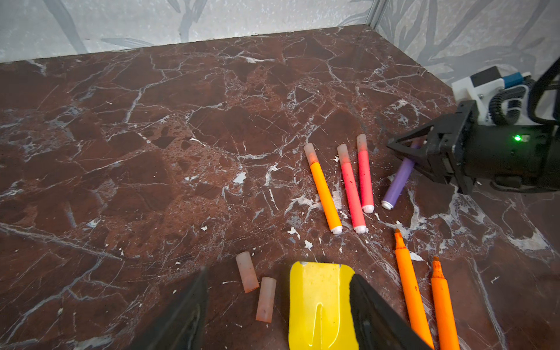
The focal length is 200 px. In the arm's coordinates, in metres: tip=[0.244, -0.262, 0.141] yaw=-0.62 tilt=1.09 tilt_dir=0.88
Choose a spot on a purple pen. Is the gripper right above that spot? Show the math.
Purple pen: pixel (397, 184)
Going straight down, the gripper lands at: (261, 307)
Gap right in the picture ≈ 0.182 m
Gap up in the picture ≈ 0.132 m
Picture right, in the arm's axes = (cos(yaw), sin(yaw)) = (cos(-0.62), sin(-0.62)) = (0.814, -0.581)
Picture up, in the arm's axes = (-sin(yaw), cos(yaw)) = (0.581, 0.814)
Move = gap right × picture right + gap up × picture up = 0.182 × (0.814, -0.581) + 0.132 × (0.581, 0.814) = (0.225, 0.002) m
New position = tip + move = (0.244, -0.262) + (0.225, 0.002) = (0.469, -0.260) m
Distance to move = √(0.225² + 0.002²) = 0.225 m
Lined up (within 0.02 m)? 0.225 ≥ 0.02, so no
